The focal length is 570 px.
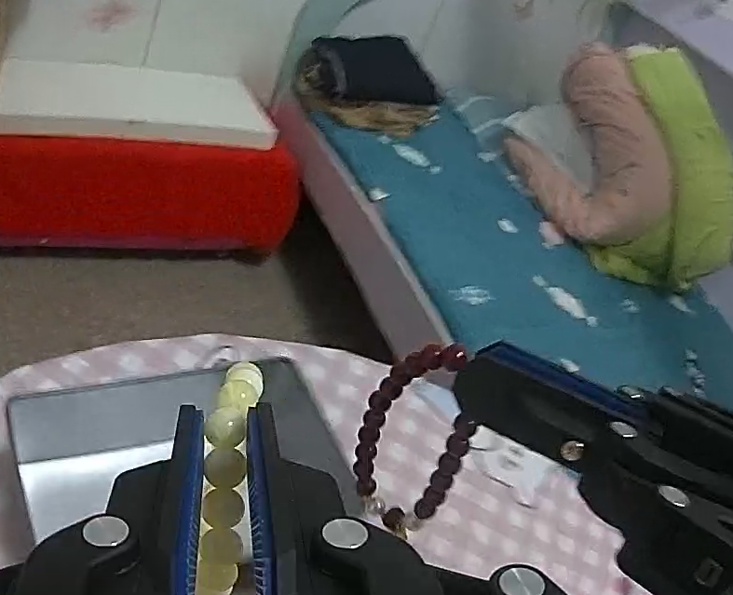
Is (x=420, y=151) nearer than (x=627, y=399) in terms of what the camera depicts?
No

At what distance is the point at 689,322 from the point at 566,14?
1.087 m

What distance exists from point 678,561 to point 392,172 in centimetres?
125.1

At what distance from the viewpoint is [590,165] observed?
4.727 feet

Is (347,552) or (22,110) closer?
(347,552)

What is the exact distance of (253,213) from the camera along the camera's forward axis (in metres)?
1.379

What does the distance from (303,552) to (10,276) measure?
52.76 inches

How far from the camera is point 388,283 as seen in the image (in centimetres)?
113.7

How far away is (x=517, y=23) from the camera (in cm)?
171.1

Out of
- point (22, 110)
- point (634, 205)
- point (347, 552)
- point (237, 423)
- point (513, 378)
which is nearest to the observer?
point (347, 552)

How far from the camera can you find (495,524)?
13.95 inches

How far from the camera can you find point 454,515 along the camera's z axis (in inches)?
13.61

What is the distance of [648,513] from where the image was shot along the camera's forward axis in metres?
0.102

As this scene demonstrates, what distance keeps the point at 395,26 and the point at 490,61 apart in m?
0.403

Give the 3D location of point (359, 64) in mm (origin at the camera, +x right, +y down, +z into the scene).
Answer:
(0, -573, 1353)

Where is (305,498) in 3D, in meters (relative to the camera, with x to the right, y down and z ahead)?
(-0.009, 0.033, 0.091)

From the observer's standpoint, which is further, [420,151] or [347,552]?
[420,151]

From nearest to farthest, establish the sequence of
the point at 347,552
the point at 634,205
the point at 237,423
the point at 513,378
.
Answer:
the point at 347,552
the point at 237,423
the point at 513,378
the point at 634,205

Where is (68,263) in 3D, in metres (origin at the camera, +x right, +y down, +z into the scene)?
(-0.715, -0.080, 1.257)

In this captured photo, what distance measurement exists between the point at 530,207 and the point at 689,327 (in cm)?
57.5

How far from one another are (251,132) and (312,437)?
1116 mm

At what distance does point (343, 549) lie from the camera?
0.253ft

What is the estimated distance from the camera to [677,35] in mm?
1595
